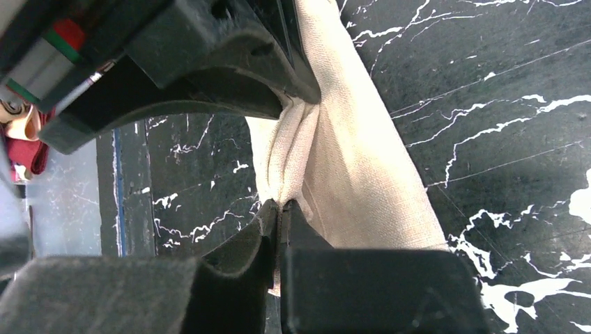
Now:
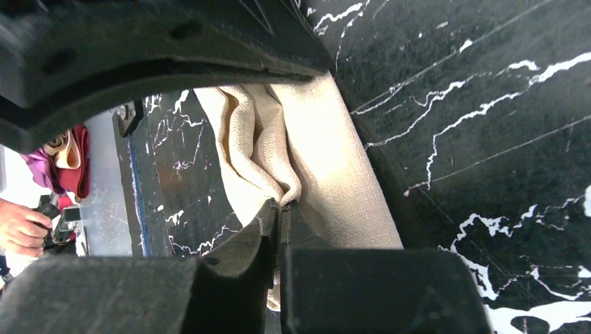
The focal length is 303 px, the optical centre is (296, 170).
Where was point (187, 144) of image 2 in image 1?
[192, 128]
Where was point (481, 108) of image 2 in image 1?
[497, 126]
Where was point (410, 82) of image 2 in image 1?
[439, 98]
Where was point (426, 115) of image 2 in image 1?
[449, 126]
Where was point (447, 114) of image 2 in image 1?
[468, 128]
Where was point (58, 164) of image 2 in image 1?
[11, 134]
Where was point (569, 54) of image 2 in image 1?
[569, 94]
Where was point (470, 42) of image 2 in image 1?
[494, 74]
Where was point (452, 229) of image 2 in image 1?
[463, 221]
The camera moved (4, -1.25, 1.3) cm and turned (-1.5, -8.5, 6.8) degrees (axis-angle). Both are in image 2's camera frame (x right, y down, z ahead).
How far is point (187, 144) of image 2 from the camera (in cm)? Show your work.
Match in image 1: (192, 128)
Lens distortion: small
With the camera's turn undone = (192, 128) rotated by (1.5, 8.5, -6.8) degrees = (235, 131)
Shift in x = 235 - 187 = 48 px
Pixels from centre = 235 - 296 = -61 px
Depth = (focal length * move right - pixels from centre * move ahead) / shift = (303 * 4 - (-61) * 1.3) / 48 = (1212 - (-79.3)) / 48 = 1291.3 / 48 = 26.9 cm
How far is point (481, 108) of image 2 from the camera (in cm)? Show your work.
Match in image 1: (497, 126)
Lens distortion: small
With the camera's turn undone = (497, 126) rotated by (1.5, 8.5, -6.8) degrees = (562, 83)
Shift in x = 562 - 481 = 81 px
Pixels from centre = 562 - 296 = 266 px
Depth = (focal length * move right - pixels from centre * move ahead) / shift = (303 * 4 - 266 * 1.3) / 81 = (1212 - 345.8) / 81 = 866.2 / 81 = 10.7 cm
